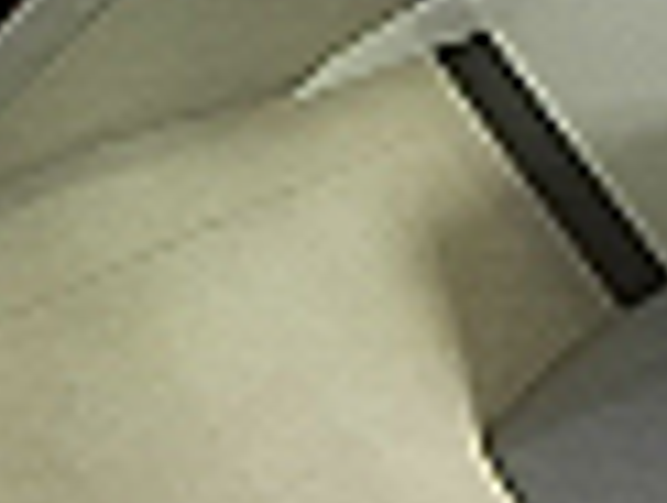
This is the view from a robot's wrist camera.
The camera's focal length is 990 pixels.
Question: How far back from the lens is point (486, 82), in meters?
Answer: Approx. 1.728 meters.

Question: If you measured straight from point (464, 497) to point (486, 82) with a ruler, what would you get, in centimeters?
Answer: Approx. 72.8 centimeters.

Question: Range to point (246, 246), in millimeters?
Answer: Approx. 1328 millimeters.

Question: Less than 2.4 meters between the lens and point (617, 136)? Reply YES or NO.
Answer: YES.

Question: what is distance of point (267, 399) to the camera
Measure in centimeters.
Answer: Approx. 123.8 centimeters.

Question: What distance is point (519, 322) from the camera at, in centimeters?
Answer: Approx. 157.7 centimeters.

